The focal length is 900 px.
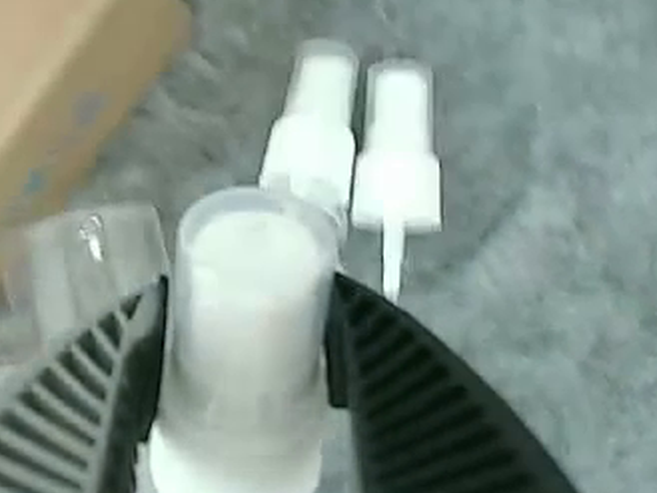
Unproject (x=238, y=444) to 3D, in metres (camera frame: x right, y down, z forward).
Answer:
(-0.013, 0.028, 0.128)

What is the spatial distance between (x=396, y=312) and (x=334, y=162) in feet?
0.383

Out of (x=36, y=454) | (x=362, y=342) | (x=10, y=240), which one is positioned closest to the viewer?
(x=36, y=454)

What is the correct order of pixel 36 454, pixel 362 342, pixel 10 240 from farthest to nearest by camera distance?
pixel 10 240 > pixel 362 342 > pixel 36 454

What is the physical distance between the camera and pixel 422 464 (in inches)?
3.77

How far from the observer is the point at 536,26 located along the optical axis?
0.814 feet

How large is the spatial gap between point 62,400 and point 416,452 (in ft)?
0.136

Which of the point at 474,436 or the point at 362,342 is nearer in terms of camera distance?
the point at 474,436

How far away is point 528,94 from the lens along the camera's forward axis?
0.811ft

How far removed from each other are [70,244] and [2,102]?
51mm

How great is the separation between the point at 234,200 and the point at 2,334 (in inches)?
6.21

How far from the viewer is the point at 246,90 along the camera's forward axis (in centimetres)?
25.7

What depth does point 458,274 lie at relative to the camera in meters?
0.245

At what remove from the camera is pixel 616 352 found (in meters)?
0.240

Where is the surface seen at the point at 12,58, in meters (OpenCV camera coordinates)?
(-0.095, -0.056, 0.264)

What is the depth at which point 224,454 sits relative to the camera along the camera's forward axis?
0.129 m

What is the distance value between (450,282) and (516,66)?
0.062m

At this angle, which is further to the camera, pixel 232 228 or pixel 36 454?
pixel 232 228

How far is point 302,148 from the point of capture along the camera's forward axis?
0.772 feet

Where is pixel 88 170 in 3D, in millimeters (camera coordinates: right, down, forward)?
(-69, -22, 256)

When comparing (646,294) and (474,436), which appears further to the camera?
(646,294)

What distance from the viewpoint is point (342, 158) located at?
0.237m

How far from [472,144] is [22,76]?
5.25 inches
